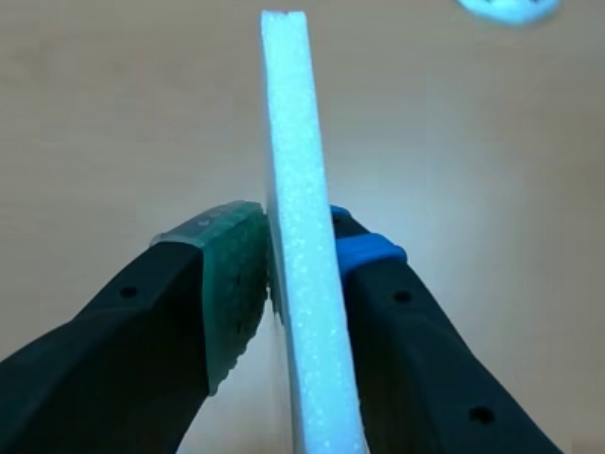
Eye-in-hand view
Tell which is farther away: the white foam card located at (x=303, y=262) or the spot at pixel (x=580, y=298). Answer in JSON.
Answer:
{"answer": "spot at pixel (x=580, y=298)"}
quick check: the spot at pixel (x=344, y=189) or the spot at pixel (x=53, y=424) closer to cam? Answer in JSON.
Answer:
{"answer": "spot at pixel (x=53, y=424)"}
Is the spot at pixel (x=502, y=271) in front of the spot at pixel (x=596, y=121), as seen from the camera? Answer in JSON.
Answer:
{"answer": true}
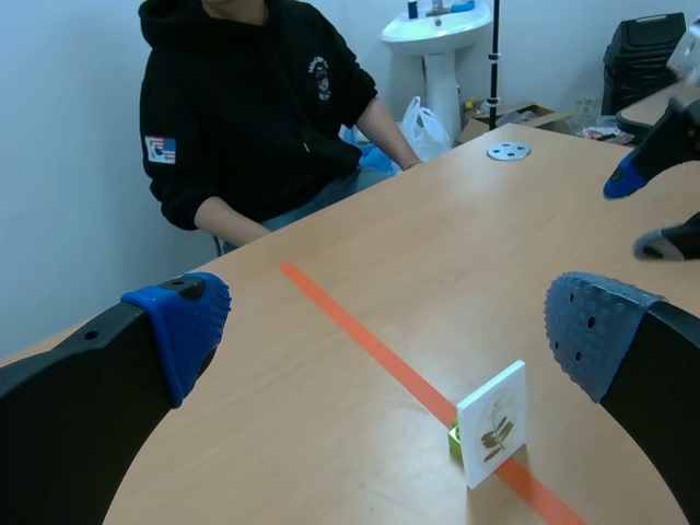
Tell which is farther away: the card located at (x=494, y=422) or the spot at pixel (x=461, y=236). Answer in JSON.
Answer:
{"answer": "spot at pixel (x=461, y=236)"}
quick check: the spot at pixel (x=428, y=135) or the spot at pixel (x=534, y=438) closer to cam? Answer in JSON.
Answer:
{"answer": "spot at pixel (x=534, y=438)"}
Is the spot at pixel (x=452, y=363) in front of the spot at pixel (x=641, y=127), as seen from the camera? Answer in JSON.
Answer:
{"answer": true}
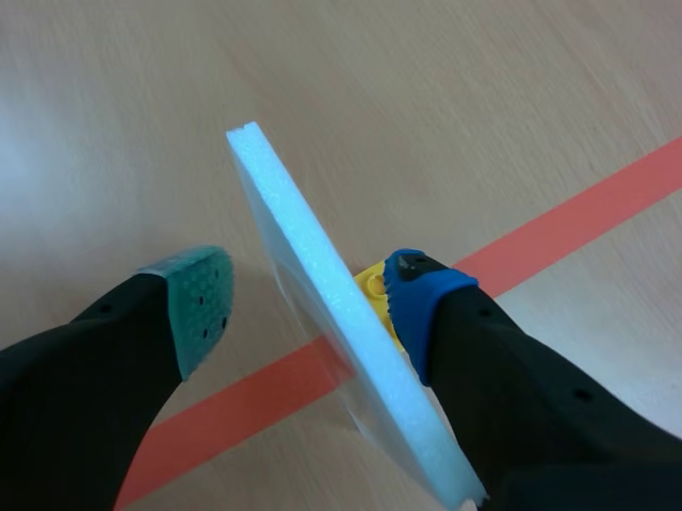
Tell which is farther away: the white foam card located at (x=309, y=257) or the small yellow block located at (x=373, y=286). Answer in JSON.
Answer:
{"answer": "small yellow block"}
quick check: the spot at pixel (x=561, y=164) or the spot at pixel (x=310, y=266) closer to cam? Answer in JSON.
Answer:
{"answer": "spot at pixel (x=310, y=266)"}
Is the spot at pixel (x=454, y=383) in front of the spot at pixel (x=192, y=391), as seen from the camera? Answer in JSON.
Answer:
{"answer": true}
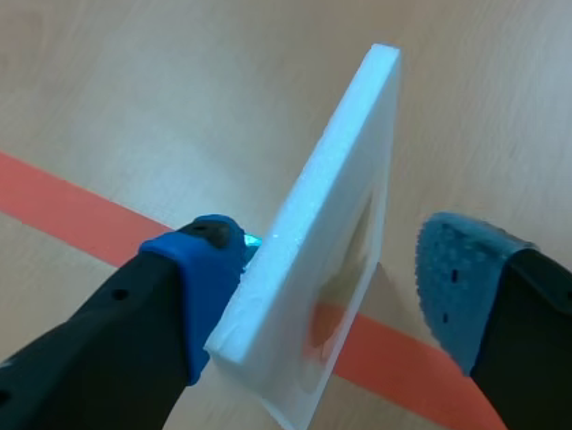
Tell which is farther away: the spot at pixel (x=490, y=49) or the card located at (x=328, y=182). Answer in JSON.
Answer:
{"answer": "spot at pixel (x=490, y=49)"}
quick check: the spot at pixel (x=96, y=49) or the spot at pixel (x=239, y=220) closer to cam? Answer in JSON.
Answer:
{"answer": "spot at pixel (x=239, y=220)"}
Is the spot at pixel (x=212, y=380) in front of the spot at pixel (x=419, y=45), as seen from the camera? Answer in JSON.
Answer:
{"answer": true}
